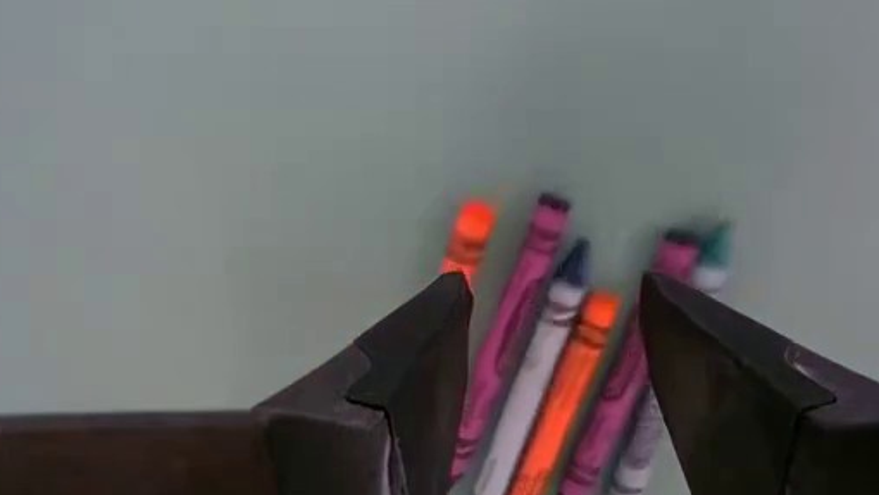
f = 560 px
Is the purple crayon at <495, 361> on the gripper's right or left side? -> Left.
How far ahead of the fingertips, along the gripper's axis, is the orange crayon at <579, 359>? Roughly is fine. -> 2cm.
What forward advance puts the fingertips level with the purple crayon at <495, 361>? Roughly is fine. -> 2cm.
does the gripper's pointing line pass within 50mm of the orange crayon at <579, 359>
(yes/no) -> Yes.
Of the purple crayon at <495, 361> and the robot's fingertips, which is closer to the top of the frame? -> The robot's fingertips.
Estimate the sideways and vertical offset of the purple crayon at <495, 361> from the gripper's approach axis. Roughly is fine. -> 1cm left / 3cm down.
